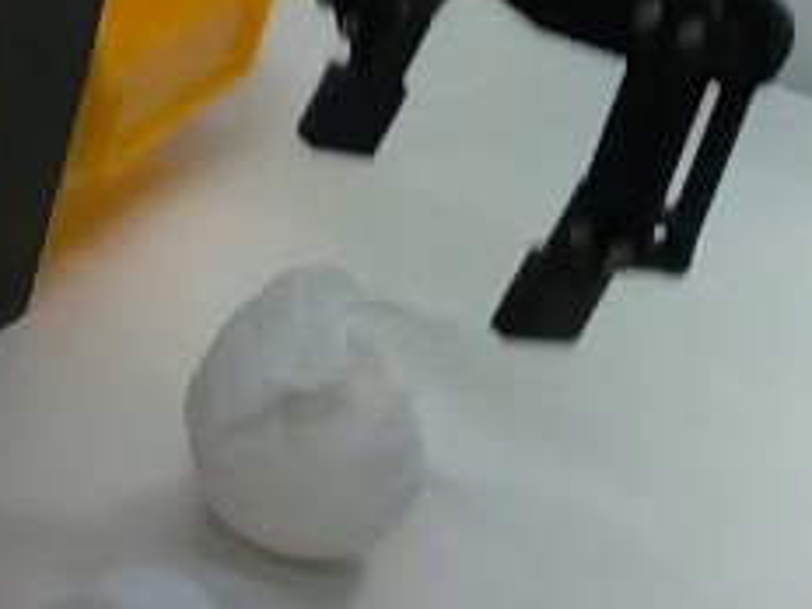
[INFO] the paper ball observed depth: 42.3 centimeters
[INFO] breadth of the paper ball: 4.5 centimeters
